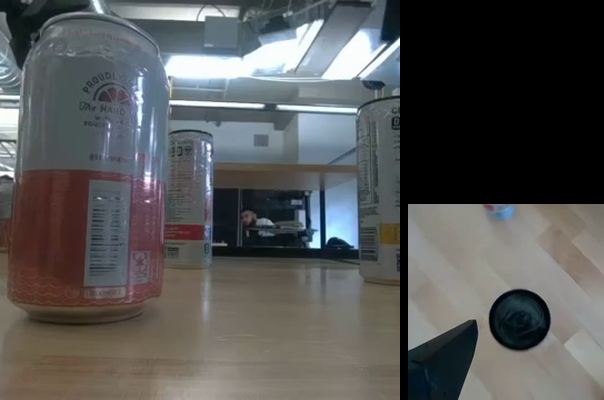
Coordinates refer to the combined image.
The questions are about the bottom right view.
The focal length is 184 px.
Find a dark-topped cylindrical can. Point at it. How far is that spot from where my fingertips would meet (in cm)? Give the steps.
Where the fingertips would meet: at (545, 330), depth ~ 10.9 cm
Dark-topped cylindrical can: at (520, 318), depth ~ 31.5 cm
Forward = object depth - fingertip depth = 31.5 - 10.9 = 20.6 cm
Right of the fingertips ~ -2.3 cm
Down from the fingertips ~ 1.5 cm
Straight-line distance = sqrt(forward**2 + right**2 + down**2) = sqrt(20.6**2 + (-2.3)**2 + 1.5**2) = 20.8 cm
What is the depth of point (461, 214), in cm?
33.8
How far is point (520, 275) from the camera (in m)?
0.325
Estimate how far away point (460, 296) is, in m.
0.318
